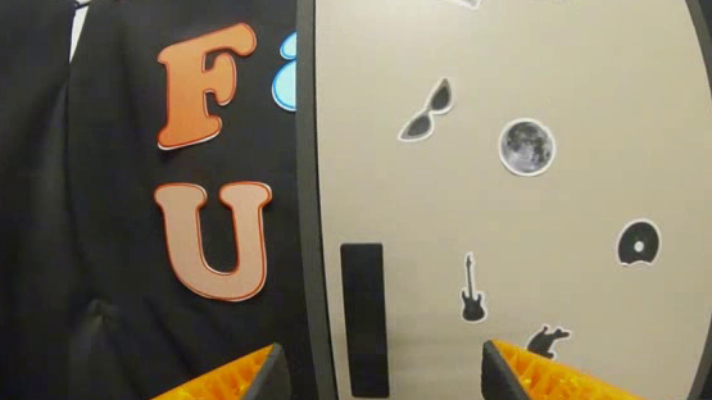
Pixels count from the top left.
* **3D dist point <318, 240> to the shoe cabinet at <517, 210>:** 15.2 centimetres
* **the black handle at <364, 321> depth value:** 31.8 centimetres
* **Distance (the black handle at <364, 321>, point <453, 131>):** 18.0 centimetres
